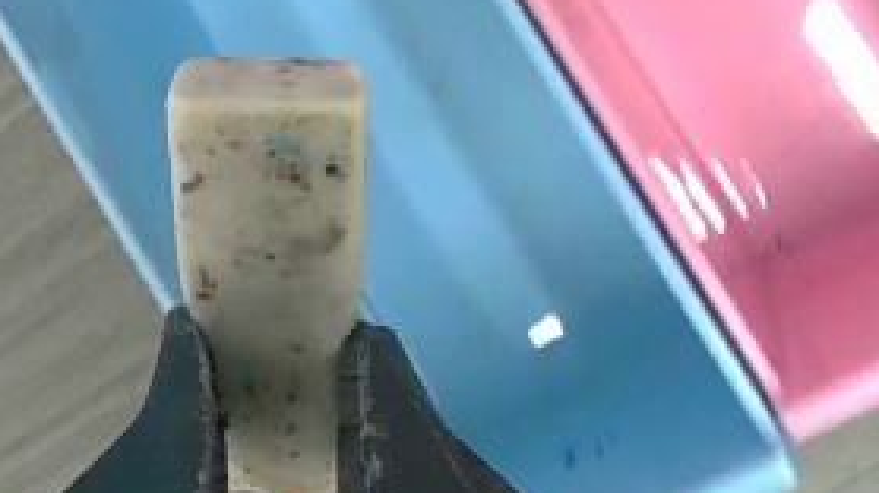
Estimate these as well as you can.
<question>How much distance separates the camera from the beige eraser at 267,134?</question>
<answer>Around 0.125 m.</answer>
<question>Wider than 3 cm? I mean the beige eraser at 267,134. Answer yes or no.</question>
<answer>No.</answer>
